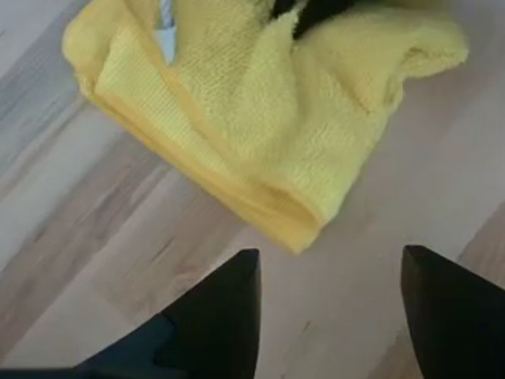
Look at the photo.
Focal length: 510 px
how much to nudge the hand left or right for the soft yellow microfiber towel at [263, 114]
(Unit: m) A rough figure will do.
It comes to 0.02 m to the left.
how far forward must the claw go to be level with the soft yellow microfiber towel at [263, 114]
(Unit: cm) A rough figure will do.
13 cm forward.
